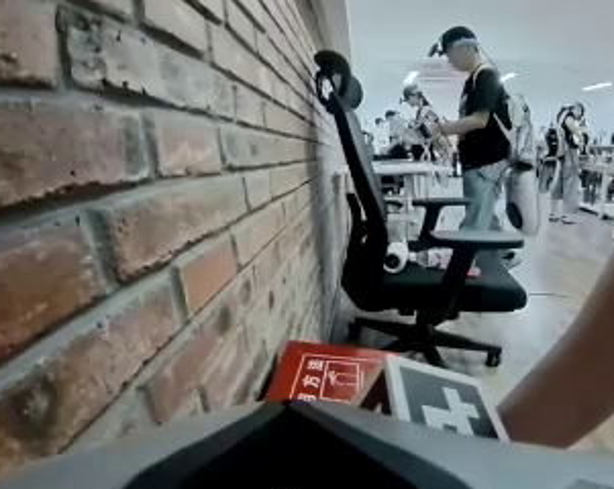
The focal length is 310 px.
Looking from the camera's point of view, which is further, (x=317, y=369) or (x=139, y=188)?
(x=317, y=369)

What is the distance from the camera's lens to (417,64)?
12.677ft

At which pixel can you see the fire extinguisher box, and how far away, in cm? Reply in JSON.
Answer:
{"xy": [321, 371], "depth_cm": 42.6}

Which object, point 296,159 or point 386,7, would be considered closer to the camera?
point 296,159

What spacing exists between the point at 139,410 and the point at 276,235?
1.263 feet

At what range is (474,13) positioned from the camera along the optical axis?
3112 mm

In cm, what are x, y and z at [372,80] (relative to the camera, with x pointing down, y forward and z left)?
(-237.5, 416.8, -96.7)

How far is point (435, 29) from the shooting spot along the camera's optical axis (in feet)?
11.137

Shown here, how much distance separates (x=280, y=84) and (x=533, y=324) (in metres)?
1.679

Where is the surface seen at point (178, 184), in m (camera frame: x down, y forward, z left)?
(-0.051, 0.240, 0.106)

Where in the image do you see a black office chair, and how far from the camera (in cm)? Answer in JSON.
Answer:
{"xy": [490, 292], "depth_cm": 82.5}

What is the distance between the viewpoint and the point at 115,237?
16.8cm

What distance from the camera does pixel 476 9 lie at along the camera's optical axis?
10.005ft

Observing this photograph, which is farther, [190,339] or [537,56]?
[537,56]

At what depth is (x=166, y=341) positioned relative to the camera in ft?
0.707

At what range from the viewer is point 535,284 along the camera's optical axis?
1.932 meters

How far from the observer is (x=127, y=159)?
0.180 m

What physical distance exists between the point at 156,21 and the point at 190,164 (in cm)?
12.5
